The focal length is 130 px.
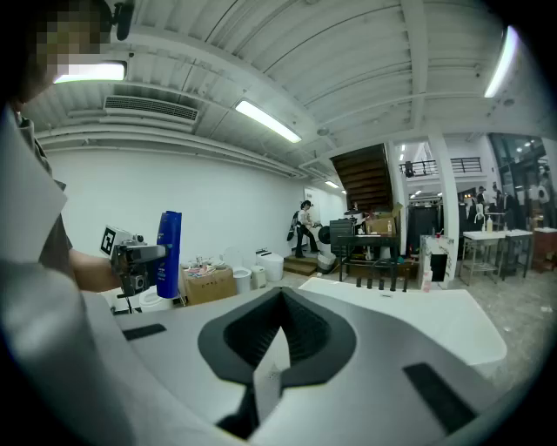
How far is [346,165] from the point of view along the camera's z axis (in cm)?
298.2

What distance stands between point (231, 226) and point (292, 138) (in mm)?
1910

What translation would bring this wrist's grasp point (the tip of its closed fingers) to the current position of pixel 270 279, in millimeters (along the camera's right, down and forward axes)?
(-214, 1068, 2435)

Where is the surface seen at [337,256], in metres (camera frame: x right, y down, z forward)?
(1.265, 0.739, 2.794)

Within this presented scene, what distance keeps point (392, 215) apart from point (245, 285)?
2.944 metres

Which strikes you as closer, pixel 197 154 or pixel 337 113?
pixel 337 113

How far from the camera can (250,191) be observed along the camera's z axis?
282.3 cm

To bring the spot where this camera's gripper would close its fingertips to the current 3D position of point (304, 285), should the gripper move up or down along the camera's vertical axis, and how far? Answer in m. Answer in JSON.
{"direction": "down", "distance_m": 0.550}

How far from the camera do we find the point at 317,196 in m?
5.154

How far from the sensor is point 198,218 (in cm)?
201.0

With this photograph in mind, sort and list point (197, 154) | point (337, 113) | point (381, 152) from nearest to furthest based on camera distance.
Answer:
point (337, 113), point (197, 154), point (381, 152)

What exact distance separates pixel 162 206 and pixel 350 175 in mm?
4258

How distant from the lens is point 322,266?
2589mm

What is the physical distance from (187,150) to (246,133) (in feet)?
3.641

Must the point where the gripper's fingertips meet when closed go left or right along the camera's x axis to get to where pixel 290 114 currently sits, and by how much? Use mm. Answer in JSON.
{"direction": "right", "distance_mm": 150}

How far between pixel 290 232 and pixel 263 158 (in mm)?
2052

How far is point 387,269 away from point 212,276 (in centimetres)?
289.4

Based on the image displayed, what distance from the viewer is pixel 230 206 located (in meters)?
2.457

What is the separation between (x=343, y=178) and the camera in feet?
11.286

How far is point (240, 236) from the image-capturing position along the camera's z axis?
102.05 inches

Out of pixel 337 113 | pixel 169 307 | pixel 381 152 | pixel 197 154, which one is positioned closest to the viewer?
pixel 169 307

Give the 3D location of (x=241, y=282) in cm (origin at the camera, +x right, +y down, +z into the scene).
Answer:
(-62.0, 92.1, 191.4)

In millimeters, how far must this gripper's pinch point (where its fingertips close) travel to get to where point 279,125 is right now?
2024

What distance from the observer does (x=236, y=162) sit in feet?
7.934

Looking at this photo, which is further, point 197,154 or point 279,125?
point 197,154

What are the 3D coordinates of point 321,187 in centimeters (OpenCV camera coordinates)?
(177.5, -158.4, 553.4)

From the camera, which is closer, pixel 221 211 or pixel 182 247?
pixel 182 247
